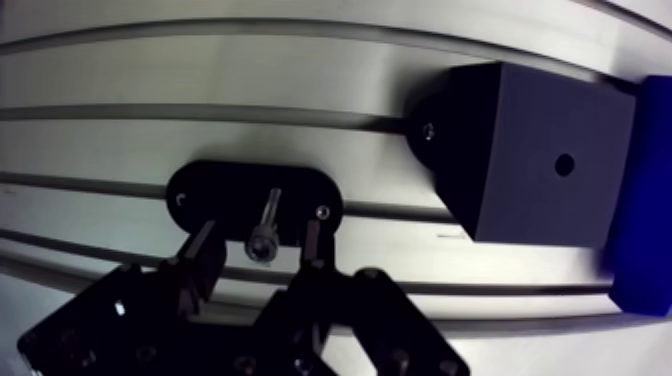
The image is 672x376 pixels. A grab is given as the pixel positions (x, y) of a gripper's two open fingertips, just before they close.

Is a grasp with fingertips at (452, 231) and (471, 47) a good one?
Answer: Yes

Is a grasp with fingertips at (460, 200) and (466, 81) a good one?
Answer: No

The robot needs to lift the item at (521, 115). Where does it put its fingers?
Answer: [[455, 231], [473, 47]]

